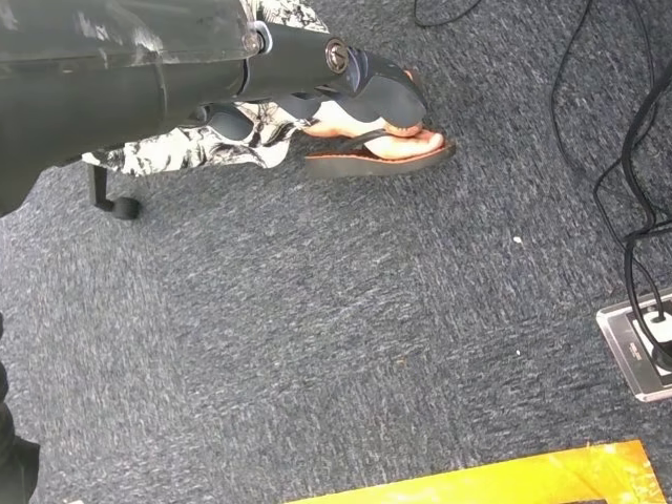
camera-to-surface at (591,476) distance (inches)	22
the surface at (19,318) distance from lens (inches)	42
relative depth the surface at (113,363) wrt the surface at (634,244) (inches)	14
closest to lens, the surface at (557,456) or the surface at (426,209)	surface at (557,456)
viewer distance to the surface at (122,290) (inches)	36
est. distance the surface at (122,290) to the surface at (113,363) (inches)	6
